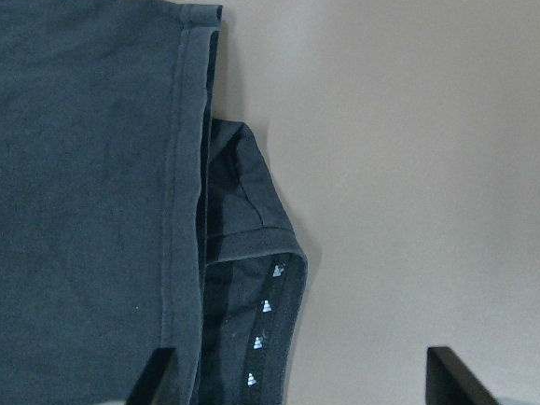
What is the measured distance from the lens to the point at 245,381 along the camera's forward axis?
0.245m

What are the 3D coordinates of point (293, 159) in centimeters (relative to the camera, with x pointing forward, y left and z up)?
(27.8, -1.5, 2.8)

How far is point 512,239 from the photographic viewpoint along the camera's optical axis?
26.8 centimetres

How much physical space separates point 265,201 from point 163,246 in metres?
0.066

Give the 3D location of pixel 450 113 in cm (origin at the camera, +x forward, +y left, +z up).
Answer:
(28.4, -11.9, 5.9)

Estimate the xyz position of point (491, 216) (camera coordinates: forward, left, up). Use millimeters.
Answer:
(270, -139, -9)

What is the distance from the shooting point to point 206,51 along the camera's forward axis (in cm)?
26.5

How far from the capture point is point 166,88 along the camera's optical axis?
26.7 centimetres

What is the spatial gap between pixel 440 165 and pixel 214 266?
15.7cm

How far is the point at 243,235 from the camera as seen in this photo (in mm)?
250

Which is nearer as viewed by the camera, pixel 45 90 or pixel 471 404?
pixel 471 404

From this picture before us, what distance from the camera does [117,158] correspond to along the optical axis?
0.856 ft

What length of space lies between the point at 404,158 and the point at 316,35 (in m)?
0.103

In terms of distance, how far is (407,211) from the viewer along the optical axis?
0.273m

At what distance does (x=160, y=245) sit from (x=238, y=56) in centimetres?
13.6

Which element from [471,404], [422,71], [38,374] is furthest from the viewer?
[422,71]

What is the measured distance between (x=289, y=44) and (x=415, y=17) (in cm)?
9.1

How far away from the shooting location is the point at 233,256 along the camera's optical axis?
0.247m

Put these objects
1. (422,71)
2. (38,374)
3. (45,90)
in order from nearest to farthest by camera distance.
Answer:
(38,374), (45,90), (422,71)

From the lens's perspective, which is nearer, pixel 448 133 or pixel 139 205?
pixel 139 205

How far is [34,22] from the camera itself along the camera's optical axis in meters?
0.278

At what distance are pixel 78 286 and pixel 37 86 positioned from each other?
0.126m

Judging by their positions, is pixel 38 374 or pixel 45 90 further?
pixel 45 90
